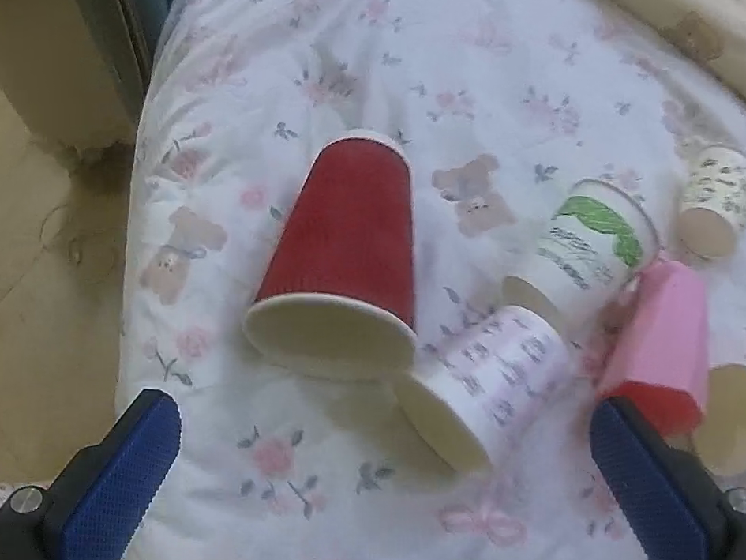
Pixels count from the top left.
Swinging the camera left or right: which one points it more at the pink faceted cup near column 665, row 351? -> right
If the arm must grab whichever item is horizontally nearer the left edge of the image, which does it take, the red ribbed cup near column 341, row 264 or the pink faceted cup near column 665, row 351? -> the red ribbed cup
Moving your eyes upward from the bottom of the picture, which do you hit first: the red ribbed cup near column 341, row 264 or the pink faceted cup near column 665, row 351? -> the pink faceted cup
